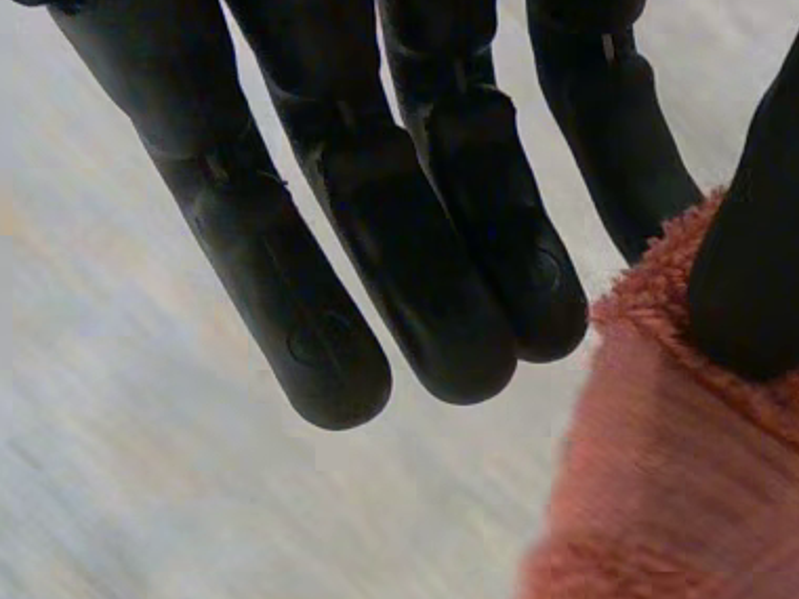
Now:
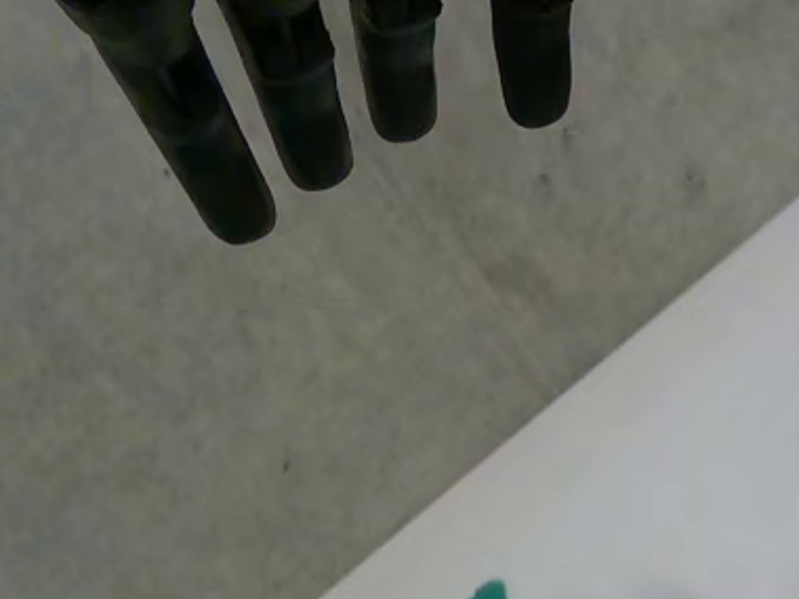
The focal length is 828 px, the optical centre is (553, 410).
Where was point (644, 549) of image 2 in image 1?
out of view
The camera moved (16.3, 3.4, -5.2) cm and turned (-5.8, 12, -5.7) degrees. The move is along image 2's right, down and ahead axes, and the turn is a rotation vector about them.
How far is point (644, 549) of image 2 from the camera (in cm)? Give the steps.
Match in image 1: out of view, so can't triangulate
Depth by eye ≈ 40.4 cm
